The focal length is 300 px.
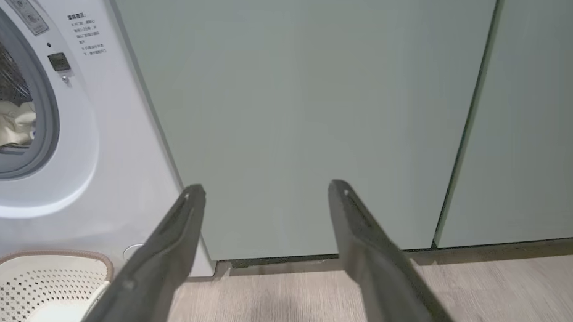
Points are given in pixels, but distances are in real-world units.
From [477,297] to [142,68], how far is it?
2.270ft

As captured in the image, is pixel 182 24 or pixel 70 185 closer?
pixel 182 24

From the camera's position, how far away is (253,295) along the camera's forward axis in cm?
60.9

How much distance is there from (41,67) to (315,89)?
1.191ft

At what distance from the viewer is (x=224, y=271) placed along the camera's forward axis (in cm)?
65.3

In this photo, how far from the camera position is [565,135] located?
44.0cm

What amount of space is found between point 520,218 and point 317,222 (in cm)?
35.7

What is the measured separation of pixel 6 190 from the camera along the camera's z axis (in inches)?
19.05

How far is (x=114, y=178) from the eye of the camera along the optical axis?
17.79 inches

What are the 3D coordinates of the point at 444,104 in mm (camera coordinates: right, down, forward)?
(206, -74, 403)

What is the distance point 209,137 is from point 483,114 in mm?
374

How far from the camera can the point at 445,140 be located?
17.15 inches

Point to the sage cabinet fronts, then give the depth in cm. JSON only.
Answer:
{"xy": [306, 86], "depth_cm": 37.6}

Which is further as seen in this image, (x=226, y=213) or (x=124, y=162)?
(x=226, y=213)

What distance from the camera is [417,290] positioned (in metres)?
0.067

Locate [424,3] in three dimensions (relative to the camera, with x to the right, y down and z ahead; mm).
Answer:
(150, -172, 328)

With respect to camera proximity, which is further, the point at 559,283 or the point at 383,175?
the point at 559,283

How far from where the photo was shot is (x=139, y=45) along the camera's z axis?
1.096ft
